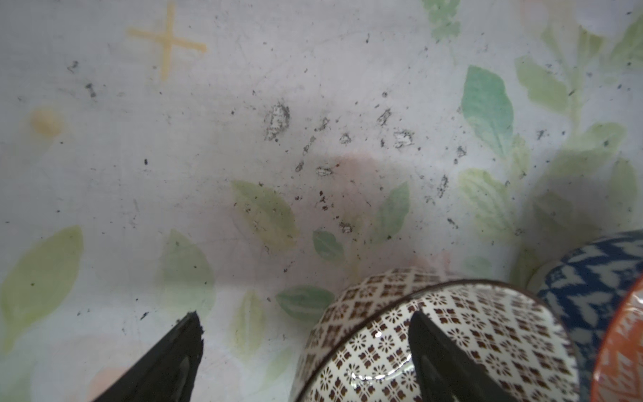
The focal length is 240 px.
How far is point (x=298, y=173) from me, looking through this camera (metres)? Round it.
0.13 m
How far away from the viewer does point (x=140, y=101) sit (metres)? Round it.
0.10 m
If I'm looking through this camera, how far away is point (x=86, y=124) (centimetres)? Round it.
10 cm
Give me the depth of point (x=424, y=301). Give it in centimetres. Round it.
14 cm
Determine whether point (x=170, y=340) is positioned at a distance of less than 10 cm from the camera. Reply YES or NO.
YES
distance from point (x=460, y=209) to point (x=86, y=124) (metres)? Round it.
0.20 m
